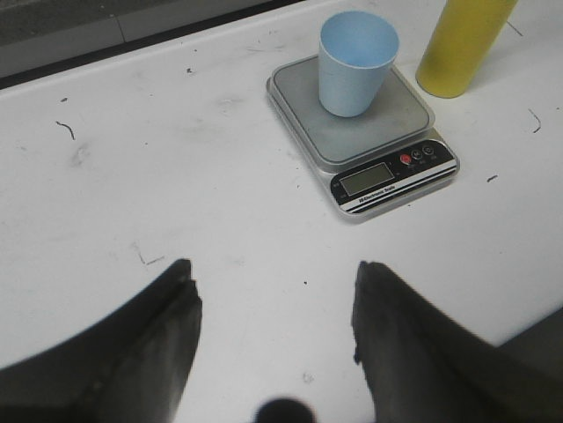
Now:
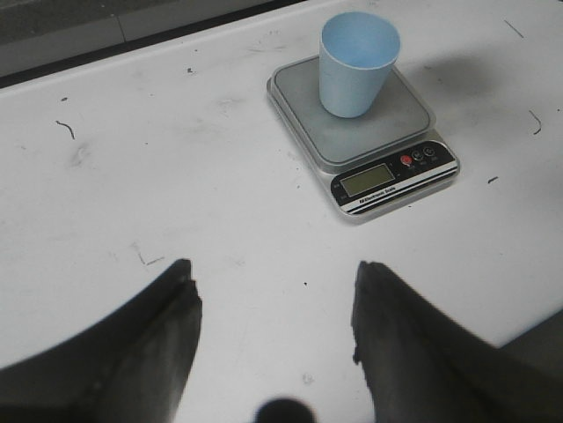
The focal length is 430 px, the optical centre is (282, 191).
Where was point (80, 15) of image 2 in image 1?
[79, 16]
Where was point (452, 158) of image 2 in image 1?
[451, 157]
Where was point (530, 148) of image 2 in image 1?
[530, 147]
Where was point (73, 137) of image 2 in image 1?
[73, 138]
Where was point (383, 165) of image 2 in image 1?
[383, 164]
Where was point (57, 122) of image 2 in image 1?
[57, 122]
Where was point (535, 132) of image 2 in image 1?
[534, 131]
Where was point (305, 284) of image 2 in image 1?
[305, 283]
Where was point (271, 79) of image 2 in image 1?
[270, 79]
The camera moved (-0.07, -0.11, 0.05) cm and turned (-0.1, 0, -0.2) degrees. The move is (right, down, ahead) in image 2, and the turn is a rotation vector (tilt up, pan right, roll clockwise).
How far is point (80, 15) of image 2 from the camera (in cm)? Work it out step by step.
Same point in image 1: (79, 16)
Lens distortion: small
Corrected for the turn = (79, 16) rotated by (0.1, 0, 0.2) degrees = (79, 14)
Shift in x = 79 - 80 = -1 px, too small to triangulate
Estimated depth ≈ 47.5 cm
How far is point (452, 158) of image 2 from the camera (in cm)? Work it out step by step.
Same point in image 1: (451, 157)
Lens distortion: small
Corrected for the turn = (451, 157) rotated by (0.1, 0, 0.2) degrees = (451, 157)
Shift in x = 451 - 452 = -1 px, too small to triangulate
Estimated depth ≈ 45.8 cm
